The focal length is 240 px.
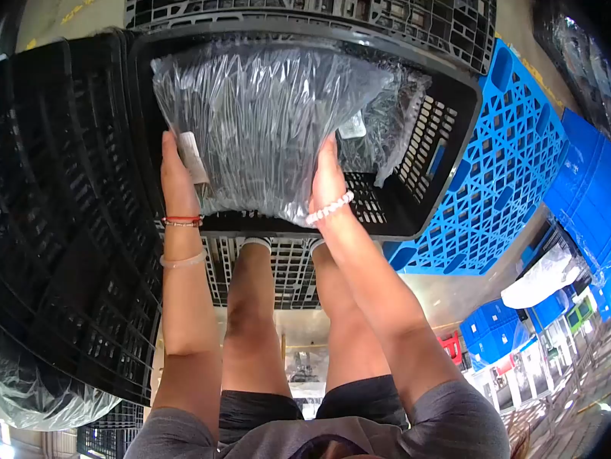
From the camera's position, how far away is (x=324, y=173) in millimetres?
267

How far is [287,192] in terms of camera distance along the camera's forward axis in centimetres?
30.6

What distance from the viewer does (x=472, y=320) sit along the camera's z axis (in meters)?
2.167

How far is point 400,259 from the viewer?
42.30 inches

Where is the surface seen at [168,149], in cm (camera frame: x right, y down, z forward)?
(-16.4, -9.9, 23.9)

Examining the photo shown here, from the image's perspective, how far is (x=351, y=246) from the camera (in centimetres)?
28.5

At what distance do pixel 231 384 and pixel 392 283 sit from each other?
1.138 feet

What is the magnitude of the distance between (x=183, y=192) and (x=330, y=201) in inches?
6.88

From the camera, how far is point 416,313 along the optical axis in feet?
0.929

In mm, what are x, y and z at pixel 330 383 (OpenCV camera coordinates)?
(57, 318, 414)

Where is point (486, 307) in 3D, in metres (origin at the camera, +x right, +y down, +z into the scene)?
(2.100, 0.853, 2.009)

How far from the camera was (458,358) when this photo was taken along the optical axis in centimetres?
244.0

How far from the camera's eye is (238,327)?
40.9 cm

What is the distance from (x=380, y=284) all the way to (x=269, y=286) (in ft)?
1.030

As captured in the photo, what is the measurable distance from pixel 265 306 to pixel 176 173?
33.4 centimetres

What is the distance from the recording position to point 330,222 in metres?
0.281
